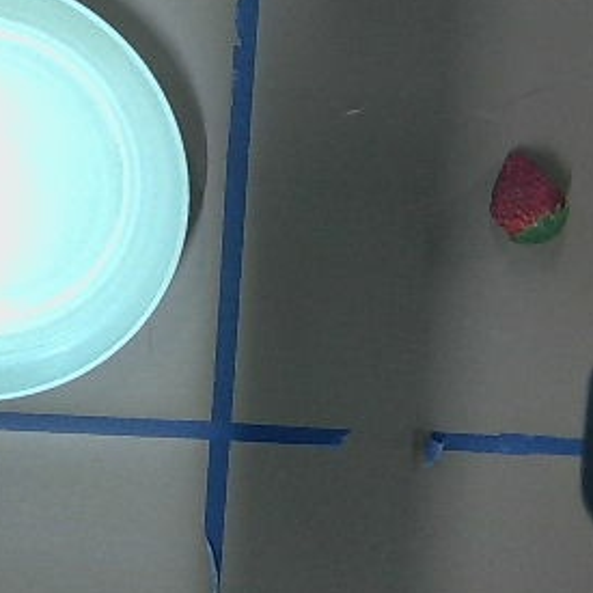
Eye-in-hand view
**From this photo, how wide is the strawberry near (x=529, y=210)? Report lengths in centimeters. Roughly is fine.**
4cm

